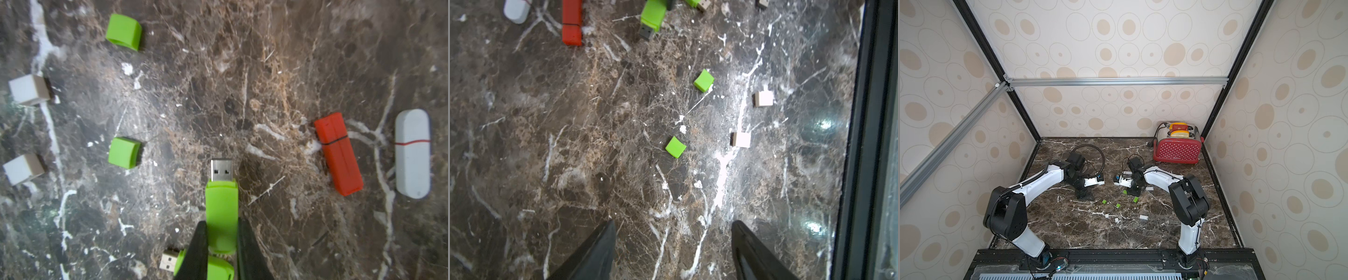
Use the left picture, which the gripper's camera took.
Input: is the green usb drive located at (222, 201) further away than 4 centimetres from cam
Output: yes
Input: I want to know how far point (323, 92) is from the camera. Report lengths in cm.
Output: approx. 11.6 centimetres
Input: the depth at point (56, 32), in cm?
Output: approx. 11.4 centimetres
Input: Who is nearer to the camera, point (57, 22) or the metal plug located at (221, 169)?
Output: the metal plug located at (221, 169)
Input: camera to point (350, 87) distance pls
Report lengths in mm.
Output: approx. 116 millimetres
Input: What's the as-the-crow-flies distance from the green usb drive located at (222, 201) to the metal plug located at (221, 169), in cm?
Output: approx. 1.7 centimetres
